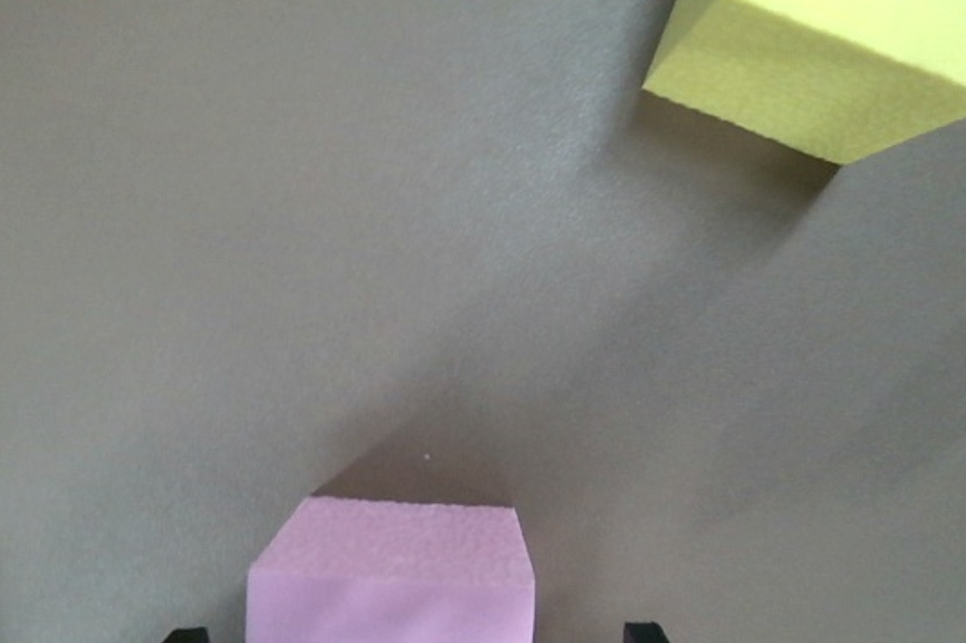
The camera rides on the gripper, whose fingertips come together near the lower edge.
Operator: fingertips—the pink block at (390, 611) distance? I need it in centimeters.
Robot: 2.3 cm
